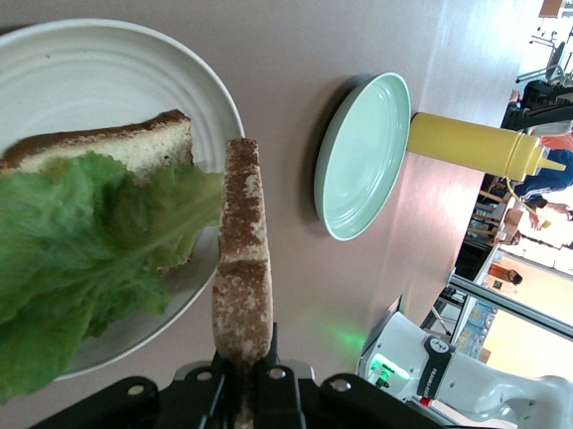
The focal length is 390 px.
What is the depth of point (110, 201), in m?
0.214
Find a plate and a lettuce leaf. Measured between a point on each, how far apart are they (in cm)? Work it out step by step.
Plate: at (363, 146), depth ≈ 47.3 cm
Lettuce leaf: at (64, 245), depth ≈ 19.6 cm
Gap in the image plane ≈ 23.5 cm
Depth gap = 47.3 − 19.6 = 27.7 cm
Total distance = √(gap in the image plane² + depth gap²) = √(23.5² + 27.7²) = 36.3 cm
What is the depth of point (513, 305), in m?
1.272
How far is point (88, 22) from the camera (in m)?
0.172
